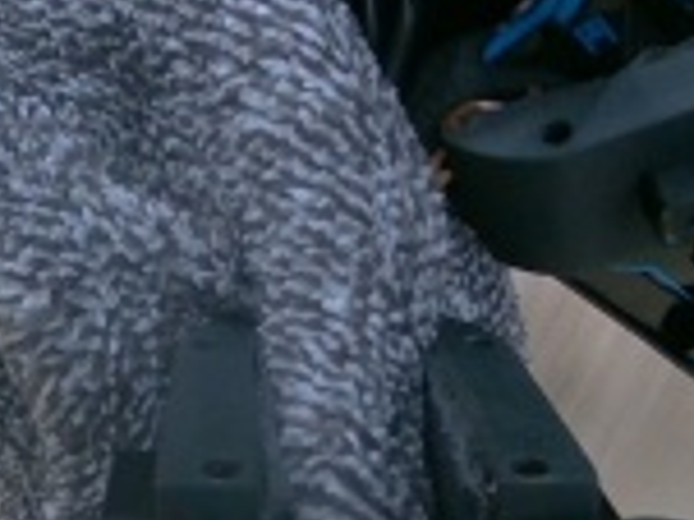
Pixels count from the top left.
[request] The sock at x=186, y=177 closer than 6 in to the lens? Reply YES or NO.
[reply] YES
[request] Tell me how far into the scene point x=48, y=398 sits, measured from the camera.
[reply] about 3.8 in
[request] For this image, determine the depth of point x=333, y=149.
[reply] about 3.9 in
